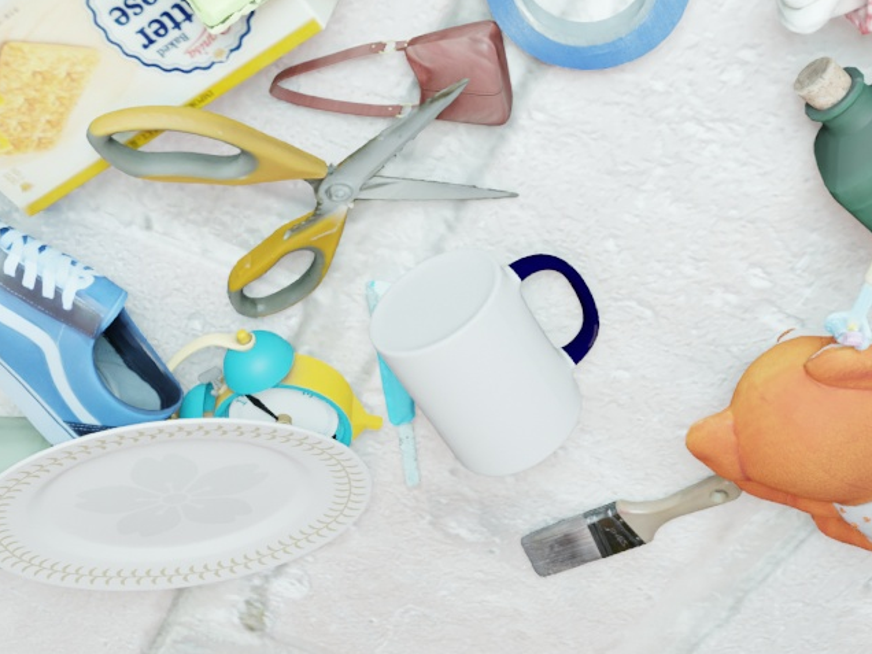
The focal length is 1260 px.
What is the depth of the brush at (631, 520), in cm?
77.8
